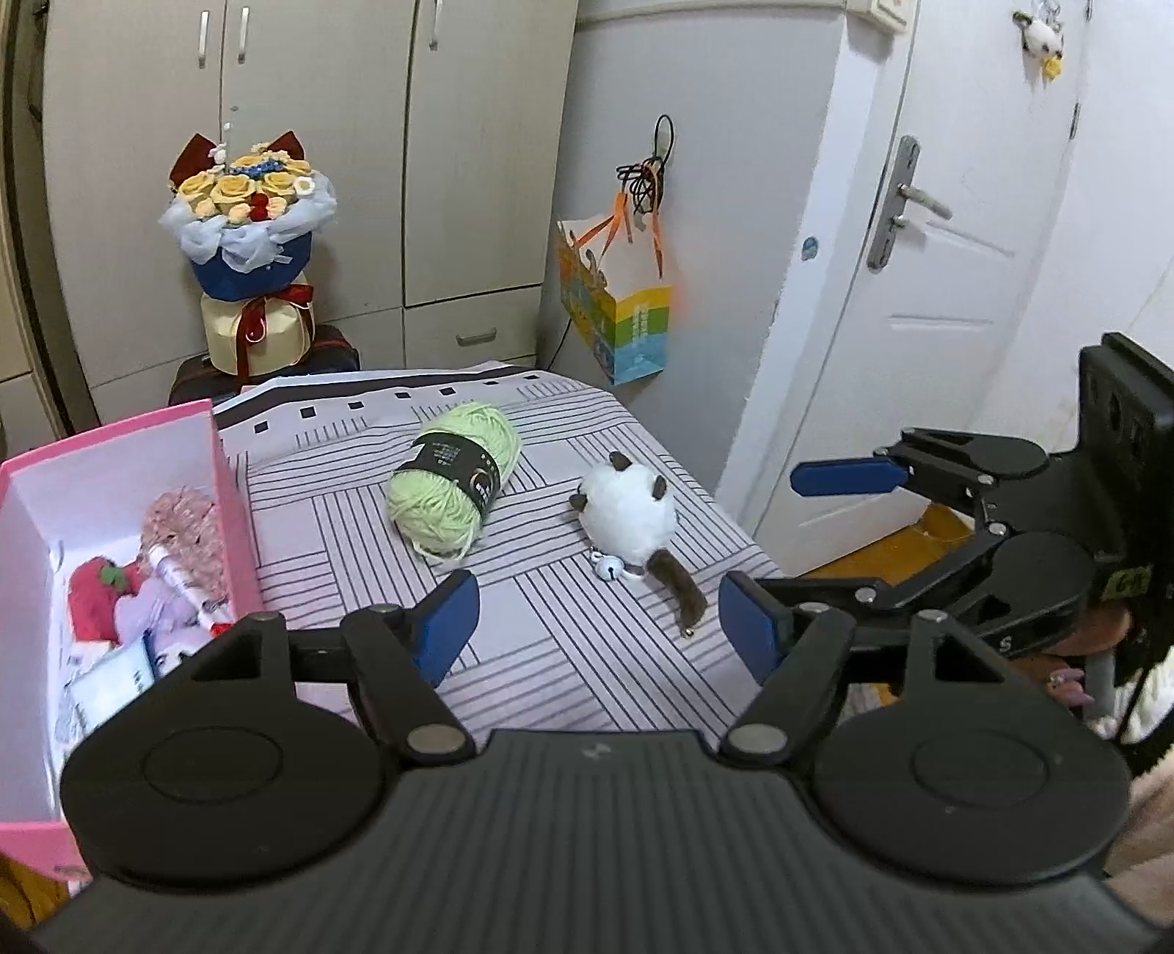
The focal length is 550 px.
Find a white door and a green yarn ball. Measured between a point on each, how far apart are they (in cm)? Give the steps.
White door: pixel (918, 257), depth ≈ 78.3 cm
Green yarn ball: pixel (445, 488), depth ≈ 36.7 cm
Gap across the image ≈ 75.2 cm
Depth gap = 78.3 - 36.7 = 41.6 cm
Total distance = √(gap across the image² + depth gap²) = √(75.2² + 41.6²) = 85.9 cm
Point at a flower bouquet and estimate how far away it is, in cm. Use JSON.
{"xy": [246, 213], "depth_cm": 57.2}
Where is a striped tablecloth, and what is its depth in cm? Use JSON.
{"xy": [331, 529], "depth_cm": 40.1}
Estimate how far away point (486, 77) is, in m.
0.878
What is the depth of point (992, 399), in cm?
124.8
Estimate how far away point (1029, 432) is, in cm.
116.1
